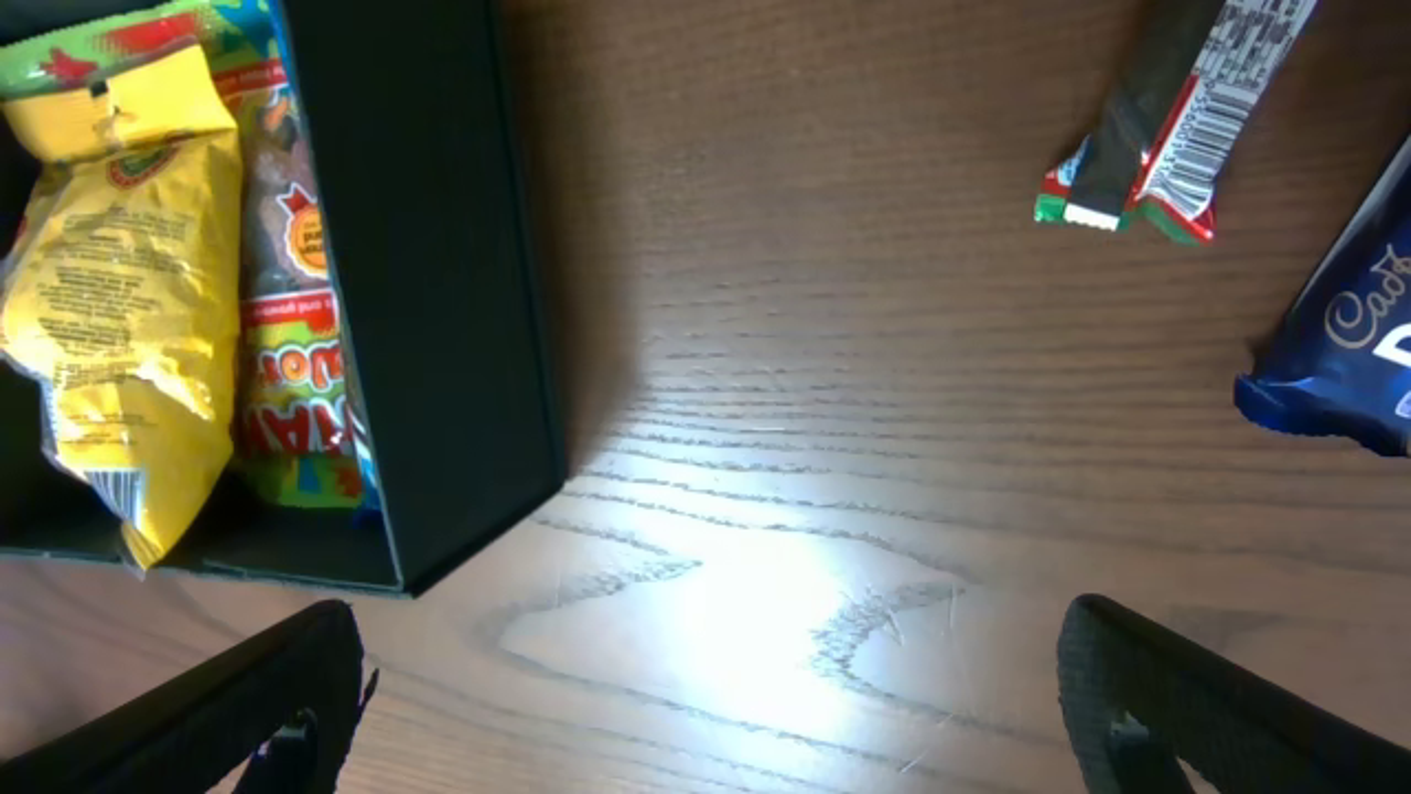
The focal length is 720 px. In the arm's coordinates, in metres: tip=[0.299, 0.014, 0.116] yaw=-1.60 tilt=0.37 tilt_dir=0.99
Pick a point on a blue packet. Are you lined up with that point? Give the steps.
Blue packet: pixel (1326, 387)
Spot straight below the gripper: (838, 413)
Offset right in the picture ≈ 0.110 m
Offset up in the picture ≈ 0.021 m
Picture right, in the arm's axes = (cos(yaw), sin(yaw)) = (cos(-1.60), sin(-1.60)) = (-0.029, -1.000)
Picture up, in the arm's axes = (-sin(yaw), cos(yaw)) = (1.000, -0.029)
Move = offset right × picture right + offset up × picture up = 0.110 × (-0.029, -1.000) + 0.021 × (1.000, -0.029) = (0.018, -0.111) m
Target = tip + move = (0.299, 0.014) + (0.018, -0.111) = (0.317, -0.097) m
Distance to move = √(0.018² + (-0.111)²) = 0.112 m
Lined up (within 0.02 m)? 0.112 ≥ 0.02, so no
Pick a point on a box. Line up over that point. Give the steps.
Box: pixel (400, 73)
Spot straight below the gripper: (838, 413)
Offset right in the picture ≈ -0.108 m
Offset up in the picture ≈ 0.092 m
Picture right, in the arm's axes = (cos(yaw), sin(yaw)) = (cos(-1.60), sin(-1.60)) = (-0.029, -1.000)
Picture up, in the arm's axes = (-sin(yaw), cos(yaw)) = (1.000, -0.029)
Move = offset right × picture right + offset up × picture up = -0.108 × (-0.029, -1.000) + 0.092 × (1.000, -0.029) = (0.095, 0.105) m
Target = tip + move = (0.299, 0.014) + (0.095, 0.105) = (0.394, 0.119) m
Distance to move = √(0.095² + 0.105²) = 0.142 m
Already lined up (within 0.02 m)? 0.142 ≥ 0.02, so no
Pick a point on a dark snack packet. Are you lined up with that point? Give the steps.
Dark snack packet: pixel (1143, 166)
Spot straight below the gripper: (838, 413)
Offset right in the picture ≈ 0.066 m
Offset up in the picture ≈ 0.068 m
Picture right, in the arm's axes = (cos(yaw), sin(yaw)) = (cos(-1.60), sin(-1.60)) = (-0.029, -1.000)
Picture up, in the arm's axes = (-sin(yaw), cos(yaw)) = (1.000, -0.029)
Move = offset right × picture right + offset up × picture up = 0.066 × (-0.029, -1.000) + 0.068 × (1.000, -0.029) = (0.066, -0.068) m
Target = tip + move = (0.299, 0.014) + (0.066, -0.068) = (0.365, -0.054) m
Distance to move = √(0.066² + (-0.068)²) = 0.095 m
Lined up (within 0.02 m)? 0.095 ≥ 0.02, so no
